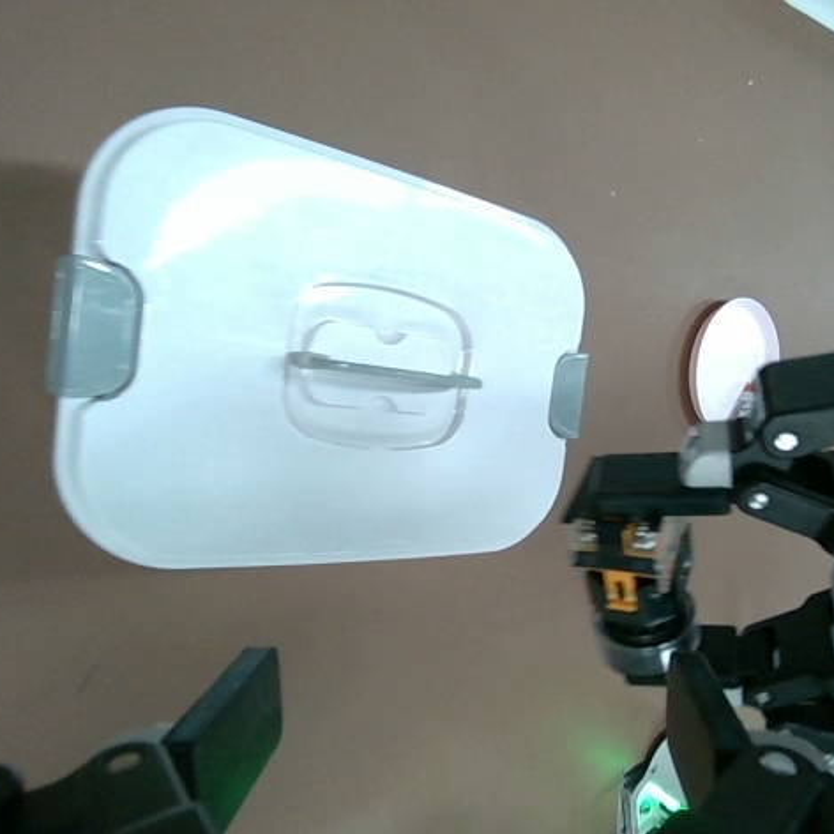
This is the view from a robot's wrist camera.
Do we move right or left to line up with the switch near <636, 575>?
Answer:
right
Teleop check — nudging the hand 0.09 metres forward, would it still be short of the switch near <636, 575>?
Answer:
Yes
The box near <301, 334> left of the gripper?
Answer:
Yes
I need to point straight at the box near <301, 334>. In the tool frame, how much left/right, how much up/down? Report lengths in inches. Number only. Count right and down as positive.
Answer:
-4.3, -3.8
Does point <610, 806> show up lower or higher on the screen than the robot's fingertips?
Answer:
Lower
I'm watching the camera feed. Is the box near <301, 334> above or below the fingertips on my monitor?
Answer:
Above
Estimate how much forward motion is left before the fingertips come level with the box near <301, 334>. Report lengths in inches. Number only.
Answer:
8.8
